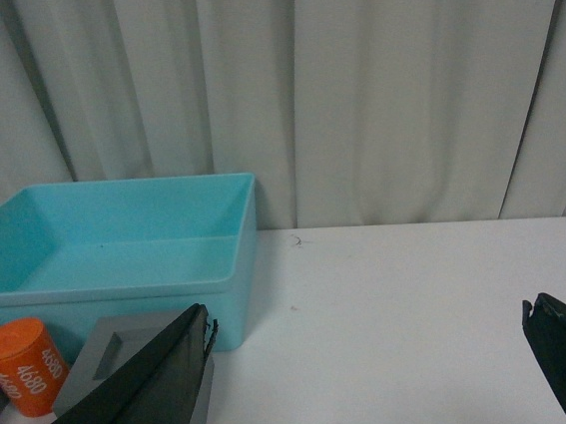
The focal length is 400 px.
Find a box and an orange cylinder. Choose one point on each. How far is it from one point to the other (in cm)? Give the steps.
Box: pixel (92, 250), depth ≈ 57.6 cm
Orange cylinder: pixel (34, 370), depth ≈ 33.6 cm
Offset across the image ≈ 12.1 cm
Depth offset = 57.6 - 33.6 = 24.0 cm
Straight-line distance = √(offset across the image² + depth offset²) = √(12.1² + 24.0²) = 26.9 cm
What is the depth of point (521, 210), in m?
0.62
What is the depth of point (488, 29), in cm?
45.8
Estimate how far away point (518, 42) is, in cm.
46.3
